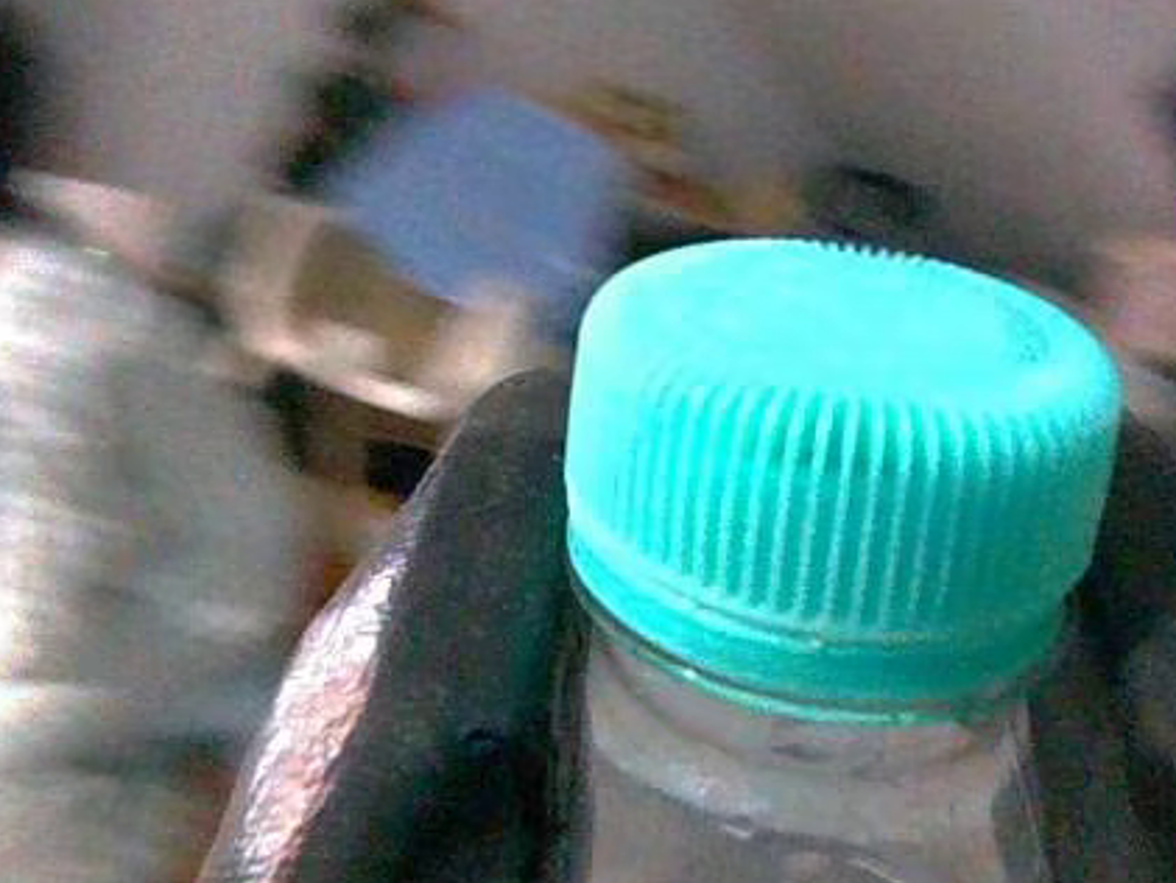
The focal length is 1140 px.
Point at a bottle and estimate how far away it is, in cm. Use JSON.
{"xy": [839, 454], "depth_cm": 5.7}
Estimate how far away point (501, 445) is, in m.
0.071
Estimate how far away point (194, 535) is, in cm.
100.0
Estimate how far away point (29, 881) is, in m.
0.890
